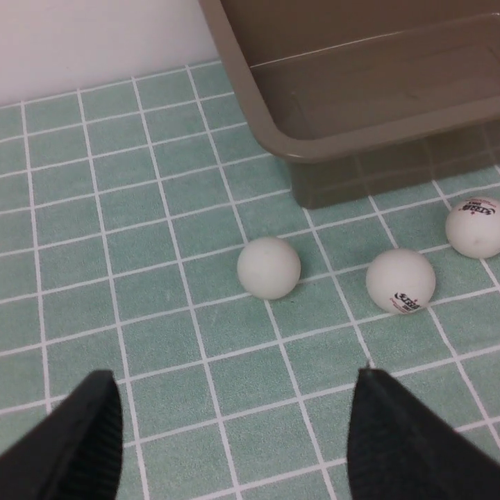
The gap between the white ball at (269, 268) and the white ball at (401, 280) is 4.0 centimeters.
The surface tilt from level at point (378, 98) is 1°.
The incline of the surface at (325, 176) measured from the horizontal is 74°.
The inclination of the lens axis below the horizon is 53°.
